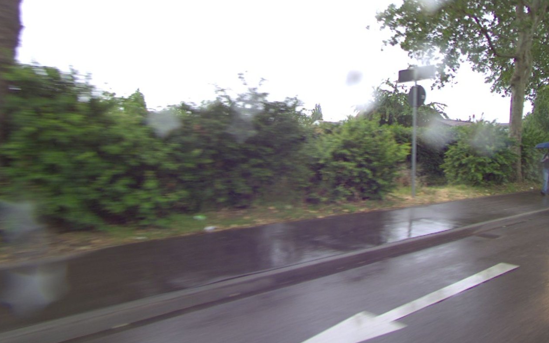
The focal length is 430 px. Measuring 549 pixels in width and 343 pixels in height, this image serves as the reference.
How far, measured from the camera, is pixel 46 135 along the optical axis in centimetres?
549

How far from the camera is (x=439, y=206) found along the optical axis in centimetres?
1066

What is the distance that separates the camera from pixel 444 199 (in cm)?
1180

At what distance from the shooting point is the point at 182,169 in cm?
748

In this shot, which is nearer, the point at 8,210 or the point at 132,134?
the point at 8,210

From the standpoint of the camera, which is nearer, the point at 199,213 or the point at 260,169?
the point at 199,213

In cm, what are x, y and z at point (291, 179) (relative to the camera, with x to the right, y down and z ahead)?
(37, 16, 924)

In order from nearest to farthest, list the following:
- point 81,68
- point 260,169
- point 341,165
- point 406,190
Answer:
point 81,68 → point 260,169 → point 341,165 → point 406,190

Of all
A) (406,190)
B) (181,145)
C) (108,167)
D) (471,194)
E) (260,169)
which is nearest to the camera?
(108,167)

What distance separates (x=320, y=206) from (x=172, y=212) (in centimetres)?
305

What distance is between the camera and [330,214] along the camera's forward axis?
8955mm

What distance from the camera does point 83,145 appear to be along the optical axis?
600 cm

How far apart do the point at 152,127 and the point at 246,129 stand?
1.66 m

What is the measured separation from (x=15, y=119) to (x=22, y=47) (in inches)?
49.4

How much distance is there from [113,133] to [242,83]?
365 cm

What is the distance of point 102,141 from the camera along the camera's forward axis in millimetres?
6073

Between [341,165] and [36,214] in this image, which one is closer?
[36,214]

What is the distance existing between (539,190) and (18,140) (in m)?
16.4

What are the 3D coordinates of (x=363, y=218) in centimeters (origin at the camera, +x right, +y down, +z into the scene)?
(177, 89, 862)

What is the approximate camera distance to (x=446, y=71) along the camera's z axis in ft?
69.5

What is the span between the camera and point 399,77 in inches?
469

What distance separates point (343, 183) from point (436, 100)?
34.8 m

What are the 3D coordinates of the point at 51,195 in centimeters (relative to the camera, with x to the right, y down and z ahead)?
(-291, 30, 579)
